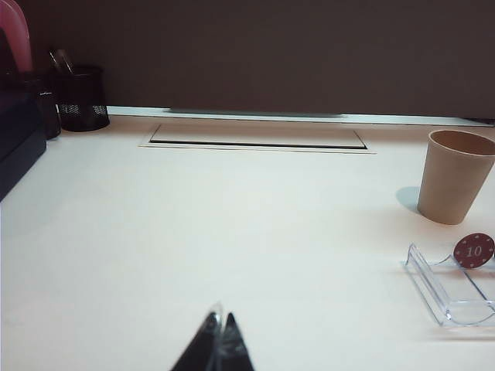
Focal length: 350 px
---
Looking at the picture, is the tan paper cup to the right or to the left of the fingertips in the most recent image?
Right
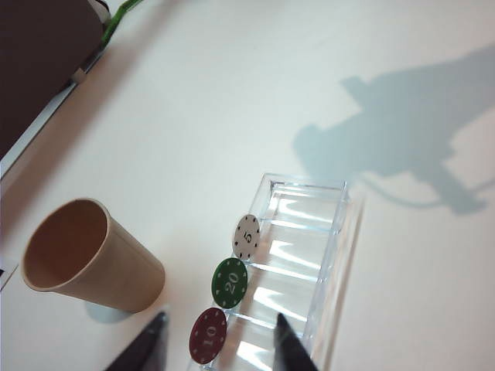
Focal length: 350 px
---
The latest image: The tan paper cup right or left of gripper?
Left
